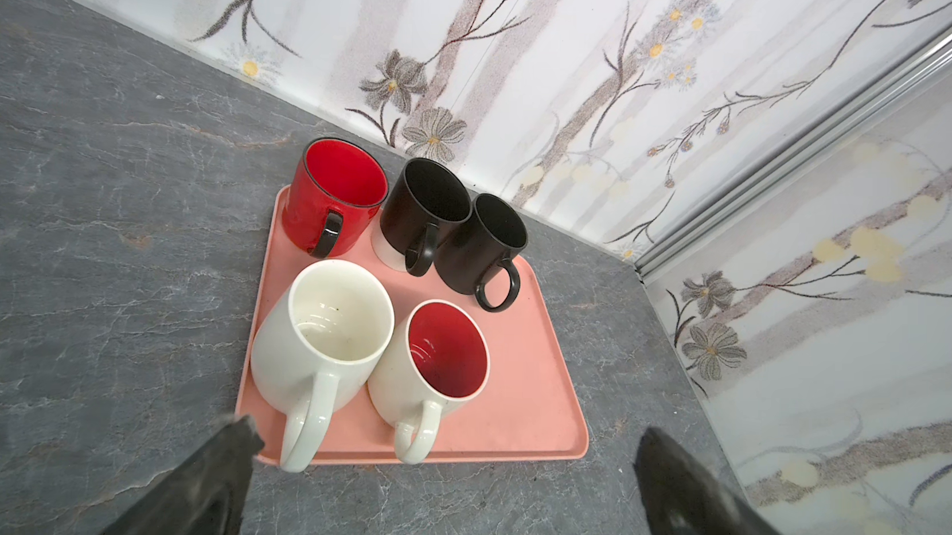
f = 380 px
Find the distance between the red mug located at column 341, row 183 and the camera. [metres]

0.418 m.

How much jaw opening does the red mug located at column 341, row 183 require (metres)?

0.079 m.

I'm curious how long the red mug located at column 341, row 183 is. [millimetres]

115 mm.

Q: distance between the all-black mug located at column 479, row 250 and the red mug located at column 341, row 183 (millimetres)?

170 mm.

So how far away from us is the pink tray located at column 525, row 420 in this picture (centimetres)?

42.4 cm.

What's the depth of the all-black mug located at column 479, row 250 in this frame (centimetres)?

44.6 cm.

